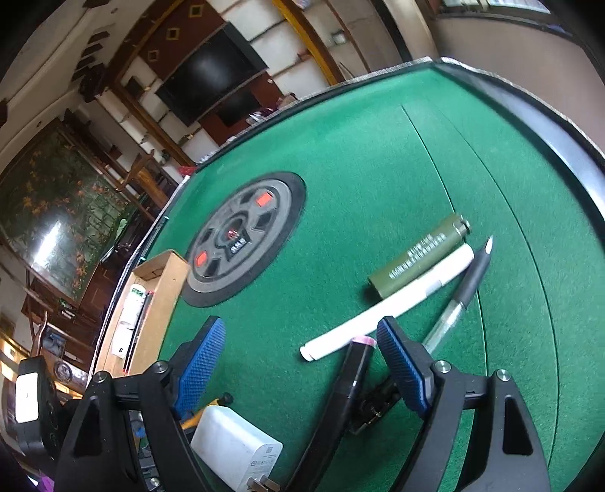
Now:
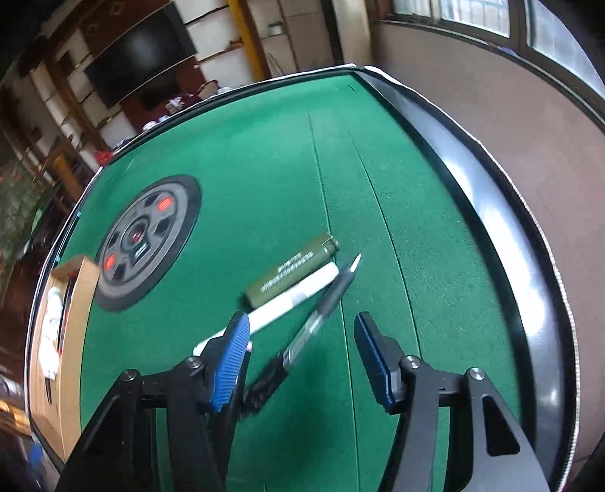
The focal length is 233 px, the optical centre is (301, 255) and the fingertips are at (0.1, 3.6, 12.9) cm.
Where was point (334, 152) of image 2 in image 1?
[439, 139]
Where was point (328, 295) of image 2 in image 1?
[465, 280]
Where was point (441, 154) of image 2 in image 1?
[542, 136]
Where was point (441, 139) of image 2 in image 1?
[537, 121]
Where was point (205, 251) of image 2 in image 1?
[315, 242]
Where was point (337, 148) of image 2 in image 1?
[441, 134]
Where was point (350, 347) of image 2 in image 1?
[488, 341]
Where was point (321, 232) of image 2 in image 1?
[447, 215]
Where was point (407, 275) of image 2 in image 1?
[538, 259]
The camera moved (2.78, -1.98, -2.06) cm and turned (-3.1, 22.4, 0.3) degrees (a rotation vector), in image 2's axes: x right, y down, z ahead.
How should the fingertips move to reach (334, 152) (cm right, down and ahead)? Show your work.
Match in image 1: (439, 139)
Lens distortion: too large to triangulate
Depth by eye ≈ 26.0 cm
Right of the camera ≈ 4.0 cm
Down from the camera ≈ -12.4 cm
Offset = (right, down, depth) − fingertips = (4.0, -12.4, 26.0) − (0.1, 3.6, 12.9) = (3.9, -16.0, 13.1) cm
If I closed now, would that point be between the fingertips? no
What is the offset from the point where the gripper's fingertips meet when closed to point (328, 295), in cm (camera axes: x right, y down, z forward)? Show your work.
Match in image 1: (465, 280)
Lens distortion: too large to triangulate
Depth by eye ≈ 16.0 cm
Right of the camera = (x − centre x) × depth / focal length = (328 − 301) × 16.0 / 233 = 1.9 cm
Down from the camera = (y − centre y) × depth / focal length = (295 − 255) × 16.0 / 233 = 2.7 cm
Offset = (right, down, depth) − fingertips = (1.9, 2.7, 16.0) − (0.1, 3.6, 12.9) = (1.8, -0.9, 3.1) cm
If I closed now, would that point be between the fingertips? no
